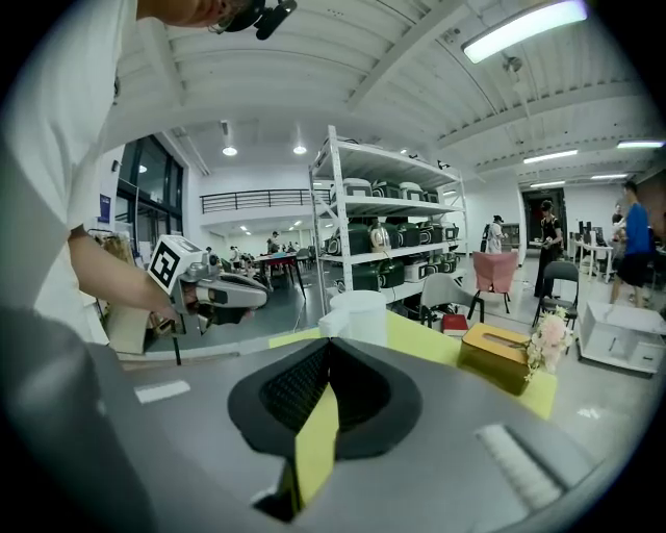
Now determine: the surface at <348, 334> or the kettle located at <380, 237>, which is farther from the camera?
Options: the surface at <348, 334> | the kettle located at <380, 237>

the kettle located at <380, 237>

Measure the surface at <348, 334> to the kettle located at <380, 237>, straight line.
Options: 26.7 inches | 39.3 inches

39.3 inches

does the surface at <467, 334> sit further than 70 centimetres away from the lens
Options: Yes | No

No

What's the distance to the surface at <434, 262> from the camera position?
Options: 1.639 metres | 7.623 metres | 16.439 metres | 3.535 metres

1.639 metres

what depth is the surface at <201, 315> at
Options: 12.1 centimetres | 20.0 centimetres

20.0 centimetres

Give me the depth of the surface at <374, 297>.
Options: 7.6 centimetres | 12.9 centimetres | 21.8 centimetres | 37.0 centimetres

37.0 centimetres

